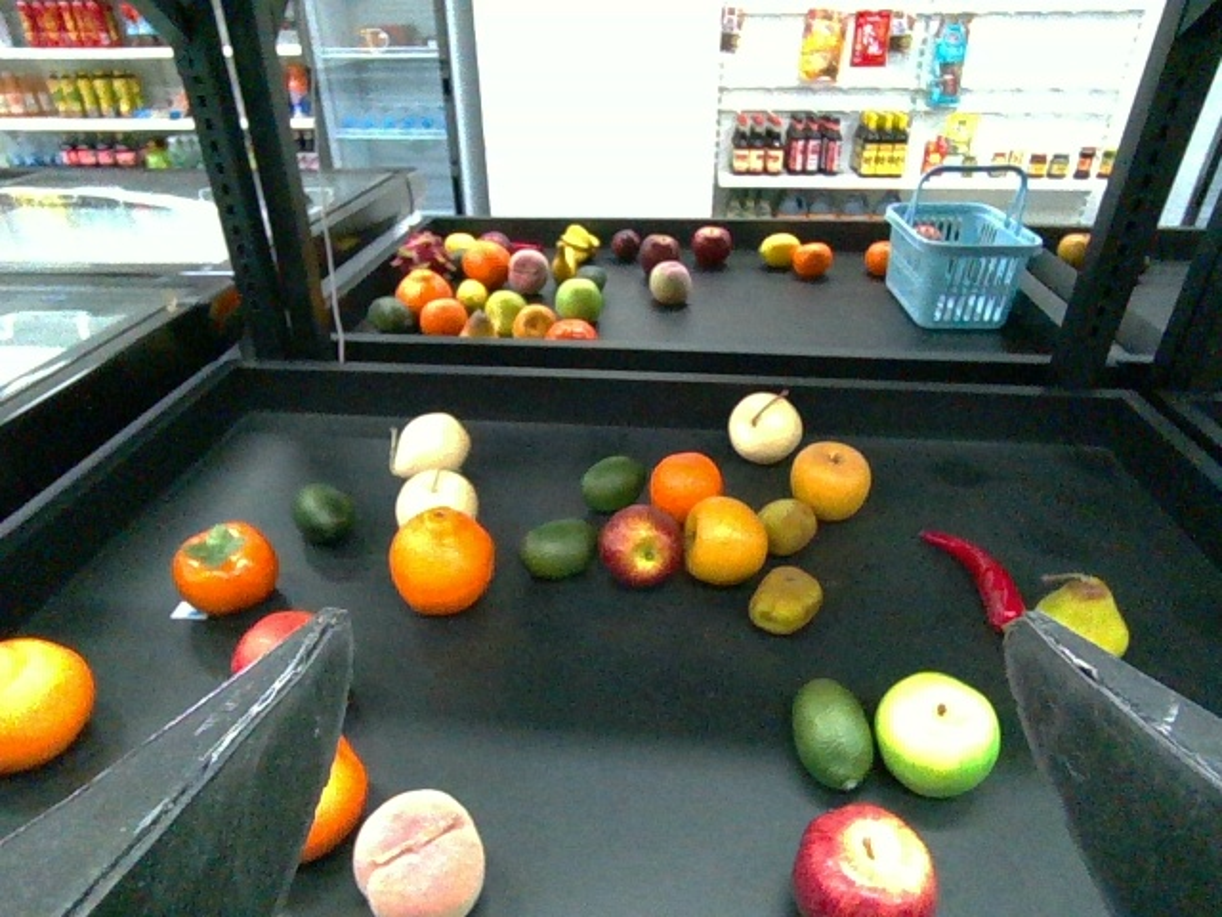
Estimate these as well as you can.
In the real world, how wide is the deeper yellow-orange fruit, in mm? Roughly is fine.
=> about 84 mm
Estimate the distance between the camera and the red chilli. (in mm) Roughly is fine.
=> about 746 mm
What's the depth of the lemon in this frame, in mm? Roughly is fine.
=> about 1840 mm
